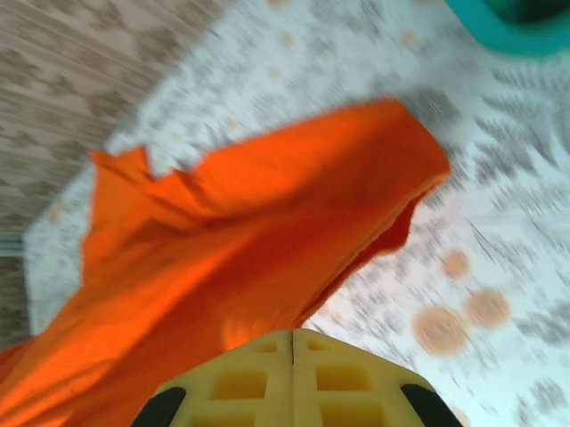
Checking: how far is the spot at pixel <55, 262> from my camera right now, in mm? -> About 673 millimeters from the camera.
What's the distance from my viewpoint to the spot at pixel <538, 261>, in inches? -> It's about 9.6 inches away.
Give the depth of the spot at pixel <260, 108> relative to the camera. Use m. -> It's 0.407 meters away.
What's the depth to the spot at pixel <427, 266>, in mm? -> I'd estimate 286 millimeters.
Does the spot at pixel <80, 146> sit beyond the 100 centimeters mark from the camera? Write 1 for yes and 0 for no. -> 0
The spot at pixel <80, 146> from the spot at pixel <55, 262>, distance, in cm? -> Somewhere around 23.5 centimeters.
